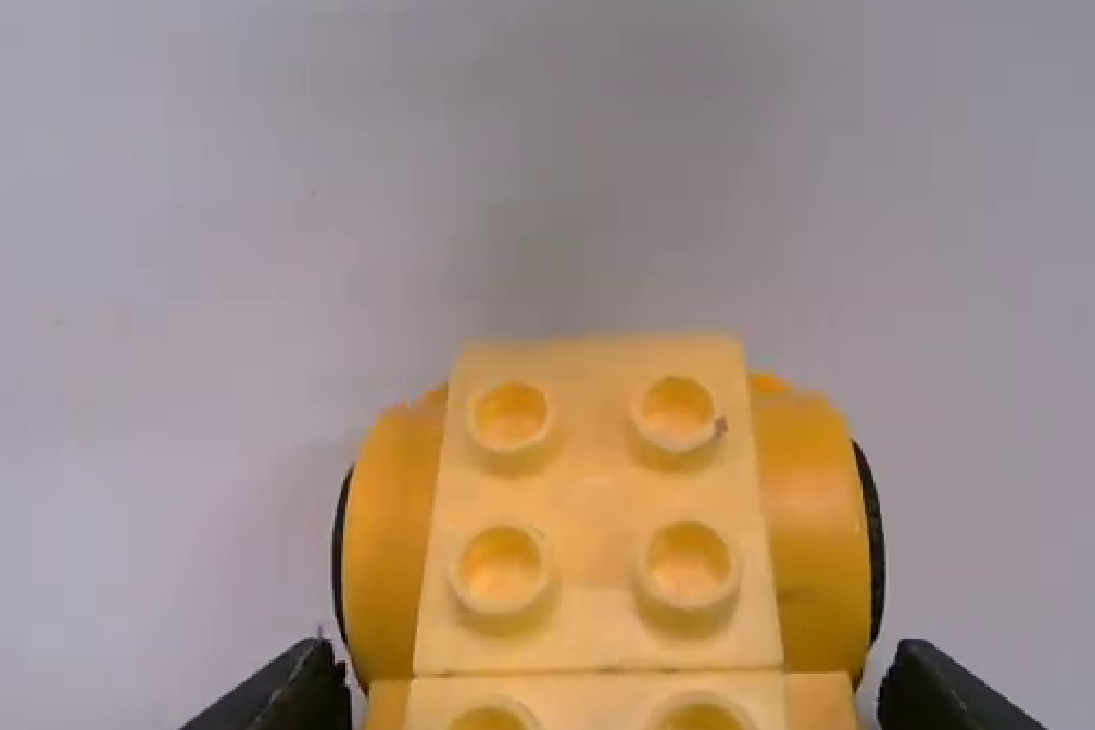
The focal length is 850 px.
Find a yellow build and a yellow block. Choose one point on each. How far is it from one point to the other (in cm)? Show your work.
Yellow build: pixel (607, 579), depth: about 7.7 cm
Yellow block: pixel (600, 537), depth: about 7.9 cm
Offset across the image: about 0.3 cm
Depth offset = 7.9 - 7.7 = 0.2 cm
Straight-line distance = sqrt(offset across the image^2 + depth offset^2) = sqrt(0.3^2 + 0.2^2) = 0.4 cm
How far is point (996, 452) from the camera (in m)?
0.127
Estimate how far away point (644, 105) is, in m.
0.187
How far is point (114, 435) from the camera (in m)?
0.137
